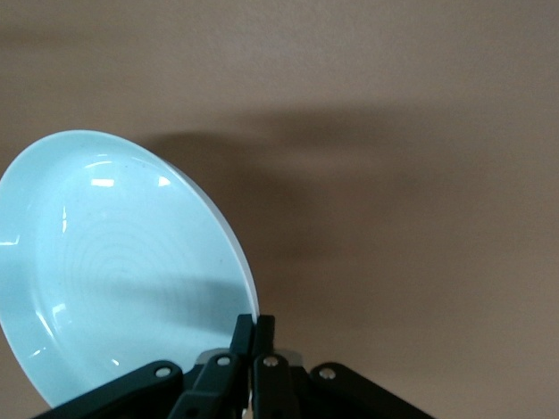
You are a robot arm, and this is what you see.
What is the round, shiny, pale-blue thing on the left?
A plate or shallow bowl.
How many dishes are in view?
Just one.
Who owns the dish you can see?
Can't tell from the photo.
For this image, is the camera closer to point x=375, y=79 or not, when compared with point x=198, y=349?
no
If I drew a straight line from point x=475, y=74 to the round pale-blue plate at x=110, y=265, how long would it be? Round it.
28 cm
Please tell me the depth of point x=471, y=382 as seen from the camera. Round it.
36 cm
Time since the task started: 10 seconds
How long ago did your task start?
The task started 10 seconds ago.
